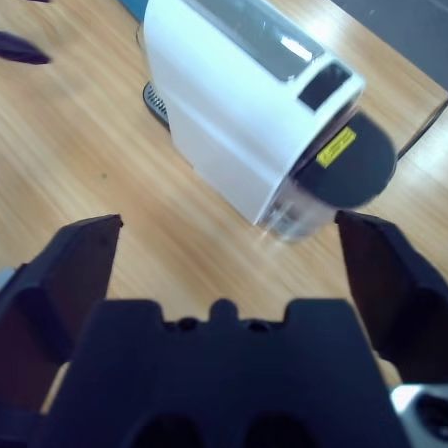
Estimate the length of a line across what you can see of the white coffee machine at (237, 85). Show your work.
Real span ≈ 25.9 cm
Endpoints: (149, 2), (362, 203)
Span in the image = √((362 - 149)² + (203 - 2)²) = 293 px
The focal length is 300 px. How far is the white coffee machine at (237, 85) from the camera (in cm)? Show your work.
Depth = focal length · real span / span in the image = 300 · 25.9 / 293 = 26.5 cm
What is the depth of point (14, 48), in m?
0.304
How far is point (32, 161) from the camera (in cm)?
43.1
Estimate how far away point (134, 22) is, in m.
0.503
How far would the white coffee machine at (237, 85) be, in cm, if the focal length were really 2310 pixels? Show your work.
Depth = focal length · real span / span in the image = 2310 · 25.9 / 293 = 204.2 cm
